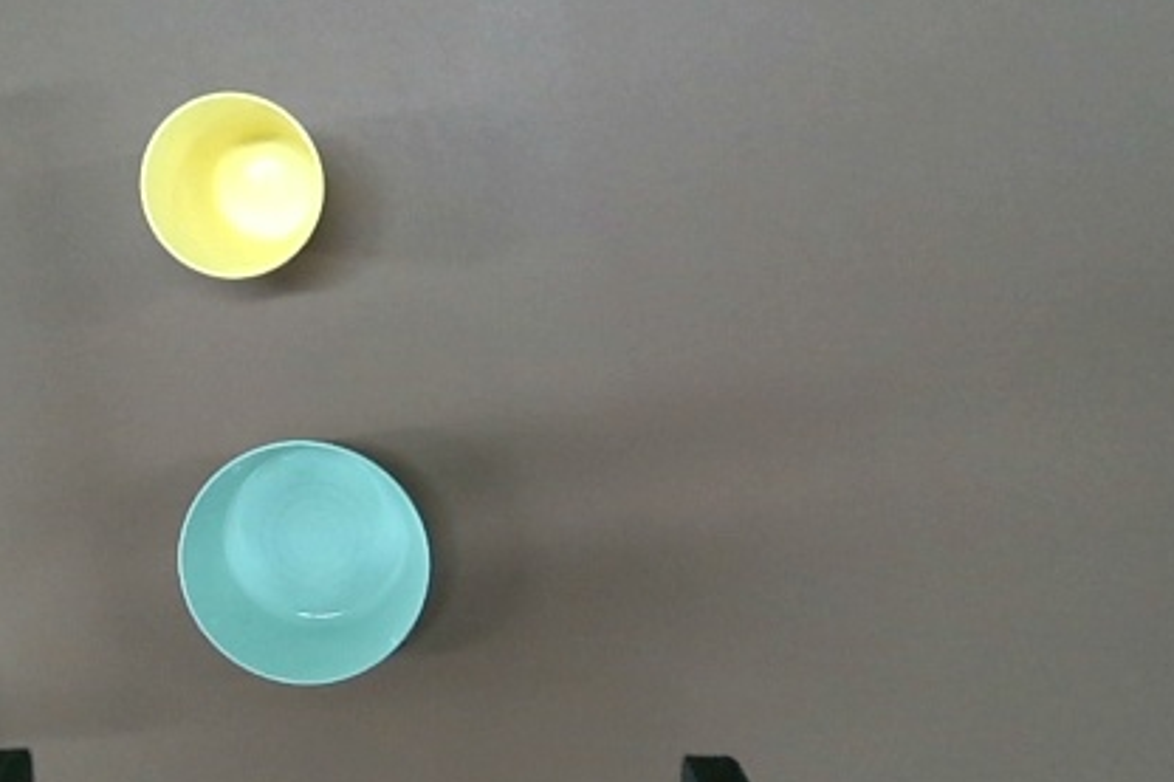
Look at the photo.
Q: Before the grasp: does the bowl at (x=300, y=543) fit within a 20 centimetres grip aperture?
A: yes
